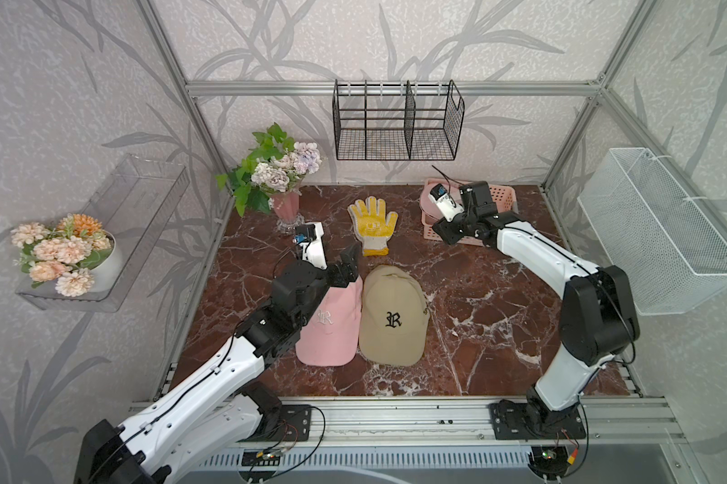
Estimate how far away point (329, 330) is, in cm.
84.0
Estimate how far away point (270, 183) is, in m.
0.84
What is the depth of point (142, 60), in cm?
81.7
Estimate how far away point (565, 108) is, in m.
1.04
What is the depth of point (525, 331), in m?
0.89
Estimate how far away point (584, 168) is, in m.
1.08
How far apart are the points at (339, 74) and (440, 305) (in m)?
0.71
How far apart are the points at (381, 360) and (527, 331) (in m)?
0.40
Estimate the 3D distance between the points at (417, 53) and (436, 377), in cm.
84.6
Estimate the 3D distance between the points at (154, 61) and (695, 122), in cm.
127.2
